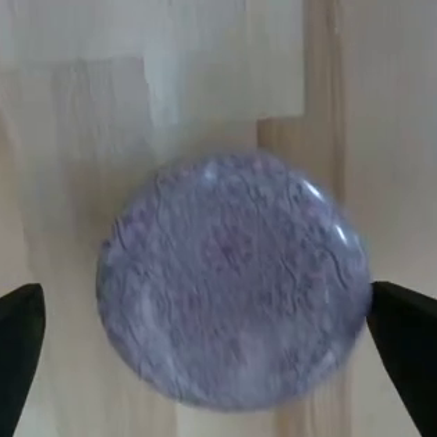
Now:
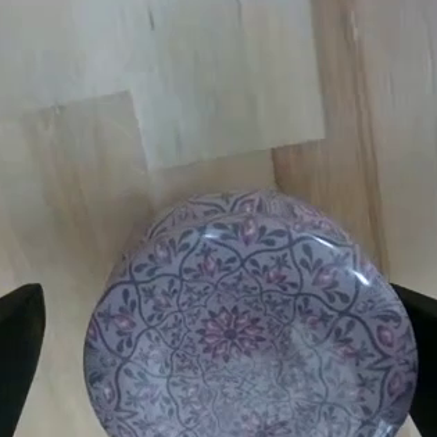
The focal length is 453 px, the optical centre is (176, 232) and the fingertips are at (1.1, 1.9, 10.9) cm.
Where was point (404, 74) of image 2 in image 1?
[373, 70]
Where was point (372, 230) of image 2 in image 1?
[337, 200]
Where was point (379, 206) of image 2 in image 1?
[343, 179]
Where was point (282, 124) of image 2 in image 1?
[268, 99]
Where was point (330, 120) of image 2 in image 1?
[309, 100]
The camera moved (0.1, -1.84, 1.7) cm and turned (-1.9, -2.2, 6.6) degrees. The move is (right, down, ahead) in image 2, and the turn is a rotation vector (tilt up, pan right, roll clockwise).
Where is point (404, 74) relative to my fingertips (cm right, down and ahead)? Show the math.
Match in image 1: (373, 70)
Lens distortion: small
Corrected for the turn = (373, 70) rotated by (1.9, 2.2, -6.6) degrees = (375, 27)
Parallax in y = 27 − 74 = -47 px
Pixels from centre = 27 − 232 = -205 px
Depth = (focal length × move down − pixels from centre × move ahead) / parallax = (453 × (-1.84) − (-205) × 1.7) / (-47) = (-833.52 − (-348.5)) / (-47) = -485.02 / (-47) = 10.3 cm
Right of the camera = (x − centre x) × depth / focal length = (404 − 176) × 10.3 / 453 = 5.2 cm
Down from the camera = (y − centre y) × depth / focal length = (74 − 232) × 10.3 / 453 = -3.6 cm
From the fingertips = (right, down, depth) − fingertips = (5.2, -3.6, 10.3) − (1.1, 1.9, 10.9) = (4.1, -5.5, -0.6) cm
Between the fingers? no
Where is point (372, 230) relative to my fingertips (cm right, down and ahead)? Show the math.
Match in image 1: (337, 200)
Lens distortion: small
Corrected for the turn = (337, 200) rotated by (1.9, 2.2, -6.6) degrees = (352, 165)
Parallax in y = 165 − 230 = -65 px
Pixels from centre = 165 − 232 = -67 px
Depth = (focal length × move down − pixels from centre × move ahead) / parallax = (453 × (-1.84) − (-67) × 1.7) / (-65) = (-833.52 − (-113.9)) / (-65) = -719.62 / (-65) = 11.1 cm
Right of the camera = (x − centre x) × depth / focal length = (372 − 176) × 11.1 / 453 = 4.8 cm
Down from the camera = (y − centre y) × depth / focal length = (230 − 232) × 11.1 / 453 = 0.0 cm
From the fingertips = (right, down, depth) − fingertips = (4.8, 0.0, 11.1) − (1.1, 1.9, 10.9) = (3.7, -1.9, 0.2) cm
Between the fingers? maybe
